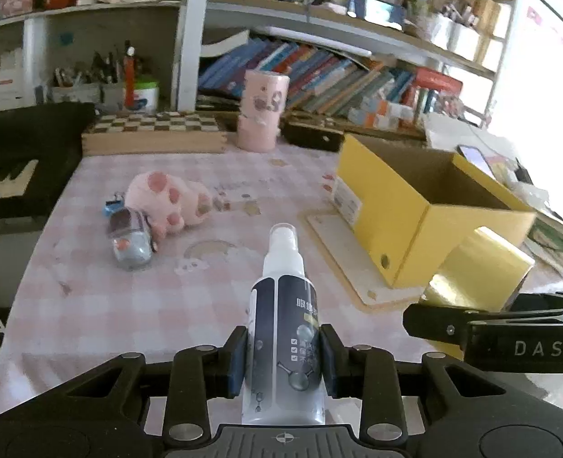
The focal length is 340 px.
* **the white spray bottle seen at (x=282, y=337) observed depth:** 12.6 cm
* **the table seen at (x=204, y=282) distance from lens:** 34.9 cm
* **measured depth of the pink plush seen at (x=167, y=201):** 36.7 cm
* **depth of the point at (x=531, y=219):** 39.9 cm
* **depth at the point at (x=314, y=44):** 79.1 cm
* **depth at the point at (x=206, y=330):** 29.7 cm
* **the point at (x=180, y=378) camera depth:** 7.7 cm
